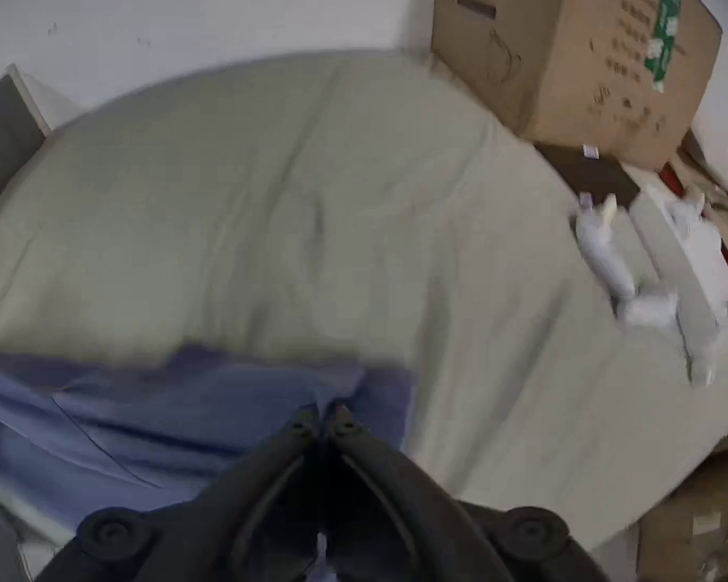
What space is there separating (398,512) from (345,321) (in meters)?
0.22

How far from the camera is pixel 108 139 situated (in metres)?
0.49

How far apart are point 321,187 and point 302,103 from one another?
0.28 metres

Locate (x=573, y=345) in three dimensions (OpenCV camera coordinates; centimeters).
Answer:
(22.5, 5.8, 27.3)

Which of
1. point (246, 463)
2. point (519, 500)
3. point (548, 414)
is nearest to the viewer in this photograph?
point (246, 463)

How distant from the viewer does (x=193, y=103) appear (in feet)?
1.77

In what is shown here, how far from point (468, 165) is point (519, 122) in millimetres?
211

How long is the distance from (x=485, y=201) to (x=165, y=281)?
407 mm

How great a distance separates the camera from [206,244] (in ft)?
1.04

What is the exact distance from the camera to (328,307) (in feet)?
0.93

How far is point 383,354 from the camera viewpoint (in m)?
0.26

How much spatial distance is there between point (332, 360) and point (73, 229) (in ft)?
1.58

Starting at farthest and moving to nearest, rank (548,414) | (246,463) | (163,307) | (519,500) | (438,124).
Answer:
(438,124) → (163,307) → (548,414) → (519,500) → (246,463)

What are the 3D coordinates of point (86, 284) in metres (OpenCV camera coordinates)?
(-0.358, -0.007, 0.280)

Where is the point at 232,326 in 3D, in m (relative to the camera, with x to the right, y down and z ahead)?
(-0.124, 0.035, 0.266)

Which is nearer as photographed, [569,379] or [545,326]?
[569,379]

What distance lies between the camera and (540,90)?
405 millimetres

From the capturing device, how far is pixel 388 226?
340 mm

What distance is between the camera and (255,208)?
1.143 feet

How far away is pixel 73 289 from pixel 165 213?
0.568 ft

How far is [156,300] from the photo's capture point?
0.905 ft

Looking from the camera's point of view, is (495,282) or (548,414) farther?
(495,282)

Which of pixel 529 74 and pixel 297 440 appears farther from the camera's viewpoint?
pixel 529 74
